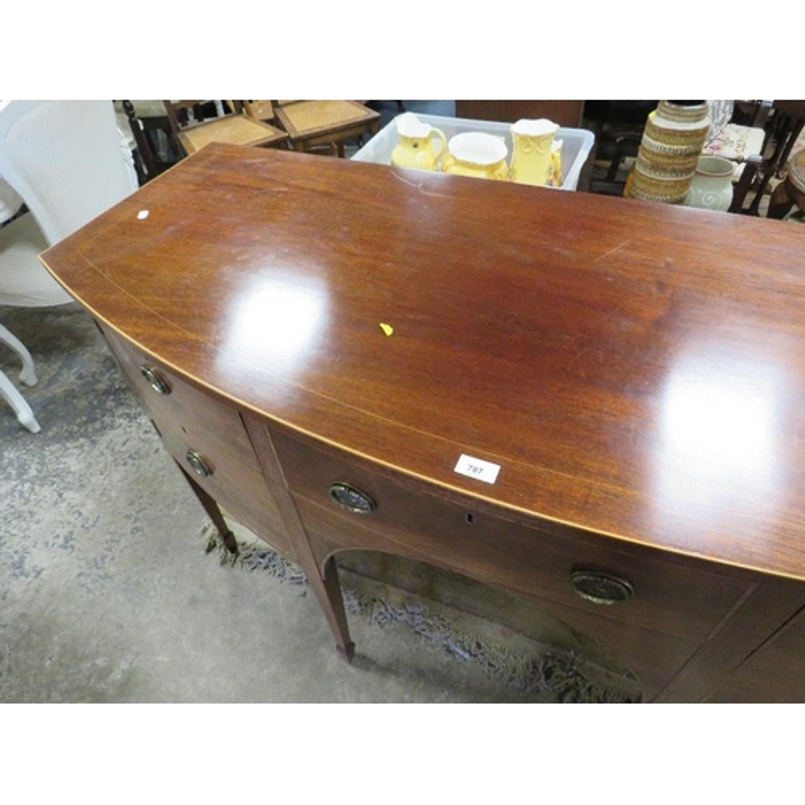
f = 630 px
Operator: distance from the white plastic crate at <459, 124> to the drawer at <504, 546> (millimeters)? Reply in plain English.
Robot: It comes to 1502 mm.
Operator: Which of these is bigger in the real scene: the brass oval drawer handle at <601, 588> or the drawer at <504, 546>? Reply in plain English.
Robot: The drawer is bigger in reality.
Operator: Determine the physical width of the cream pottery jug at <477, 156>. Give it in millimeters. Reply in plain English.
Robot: Around 126 mm across.
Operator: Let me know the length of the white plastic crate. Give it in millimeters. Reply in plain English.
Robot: It comes to about 629 mm.
